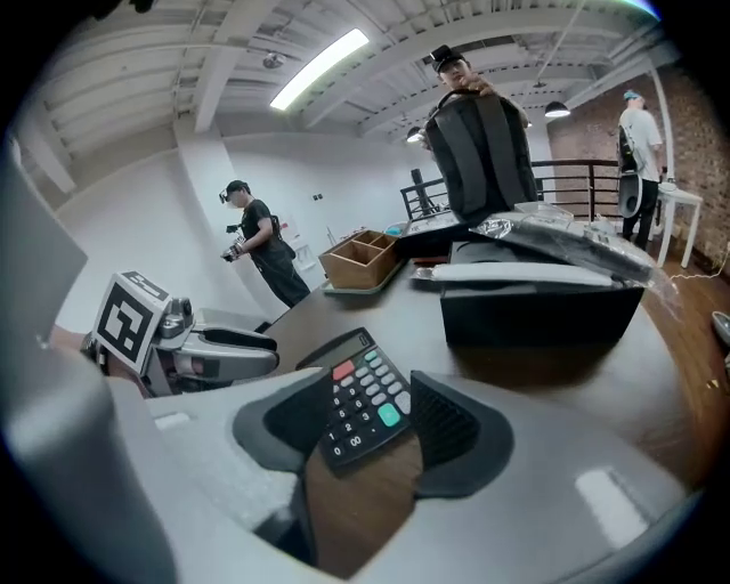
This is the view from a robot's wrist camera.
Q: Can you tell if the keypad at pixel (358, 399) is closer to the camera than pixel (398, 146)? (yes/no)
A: yes
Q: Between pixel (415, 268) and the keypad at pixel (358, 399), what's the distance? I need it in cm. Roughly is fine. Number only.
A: 38
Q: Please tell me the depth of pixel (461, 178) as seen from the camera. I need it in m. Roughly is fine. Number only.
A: 0.44
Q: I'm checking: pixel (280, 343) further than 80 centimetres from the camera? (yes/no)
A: no
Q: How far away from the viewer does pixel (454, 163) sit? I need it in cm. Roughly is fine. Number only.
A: 43
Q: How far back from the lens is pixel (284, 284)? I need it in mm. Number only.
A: 1688
